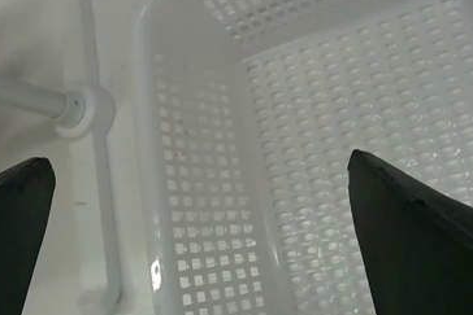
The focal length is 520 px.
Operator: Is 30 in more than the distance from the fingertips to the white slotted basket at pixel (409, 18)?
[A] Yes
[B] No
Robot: A
